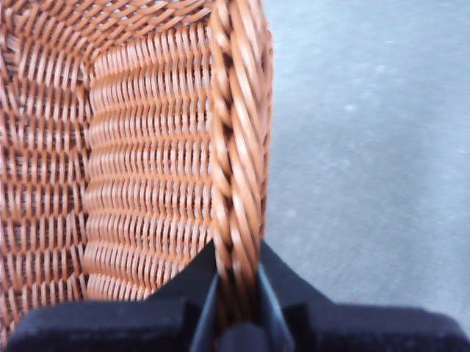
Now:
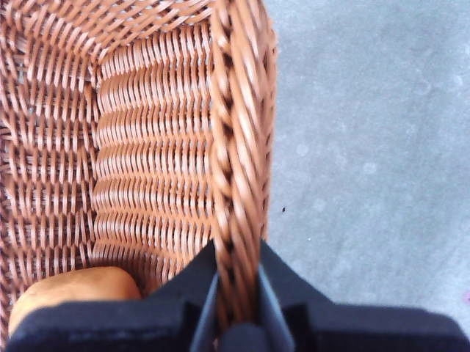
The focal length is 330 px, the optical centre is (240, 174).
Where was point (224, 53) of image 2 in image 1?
moved
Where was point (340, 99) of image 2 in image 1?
[273, 167]
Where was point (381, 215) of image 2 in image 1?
[297, 246]
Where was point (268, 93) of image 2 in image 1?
moved
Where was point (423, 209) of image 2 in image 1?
[324, 242]
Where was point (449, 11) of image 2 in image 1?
[342, 121]
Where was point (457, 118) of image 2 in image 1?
[345, 185]
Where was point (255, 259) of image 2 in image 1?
on the gripper
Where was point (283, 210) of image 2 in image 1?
hidden
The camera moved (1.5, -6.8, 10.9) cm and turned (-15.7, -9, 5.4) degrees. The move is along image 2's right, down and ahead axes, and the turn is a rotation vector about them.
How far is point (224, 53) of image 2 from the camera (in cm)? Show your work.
Match in image 1: it moved, so can't triangulate
Depth: about 9.7 cm
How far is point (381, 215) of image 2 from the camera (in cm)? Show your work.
Match in image 1: (297, 246)
Lens distortion: small
Without the rotation = (297, 246) rotated by (15.7, 9, -5.4) degrees = (353, 147)
Parallax in y = 147 - 215 = -68 px
Pixels from centre = 147 - 174 = -27 px
Depth = (focal length * move down - pixels from centre * move ahead) / parallax = (330 * (-6.8) - (-27) * 10.9) / (-68) = (-2244 - (-294.3)) / (-68) = -1949.7 / (-68) = 28.7 cm
